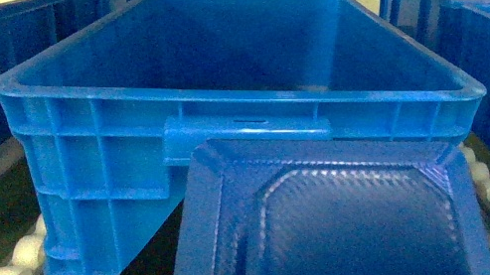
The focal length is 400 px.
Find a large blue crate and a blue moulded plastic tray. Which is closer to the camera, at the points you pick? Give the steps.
Large blue crate: at (111, 108), depth ≈ 24.0 cm
Blue moulded plastic tray: at (279, 222), depth ≈ 6.7 cm
Compare the depths: 6.7 < 24.0
Closer to the camera: blue moulded plastic tray
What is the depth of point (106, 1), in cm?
80.0
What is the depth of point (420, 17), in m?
0.75
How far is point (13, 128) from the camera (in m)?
0.25
